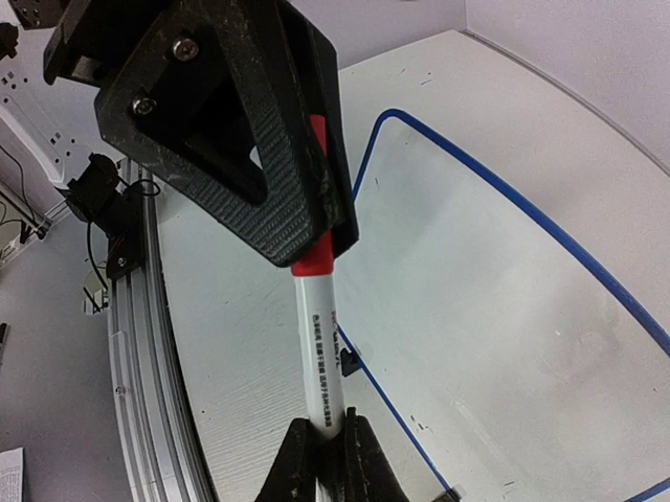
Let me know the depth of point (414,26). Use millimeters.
664 millimeters

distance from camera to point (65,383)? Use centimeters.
41.1 centimeters

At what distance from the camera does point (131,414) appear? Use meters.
0.359 meters

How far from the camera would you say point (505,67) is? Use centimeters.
55.3 centimeters

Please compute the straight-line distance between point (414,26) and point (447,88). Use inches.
9.4 inches

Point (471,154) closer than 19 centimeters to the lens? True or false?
false

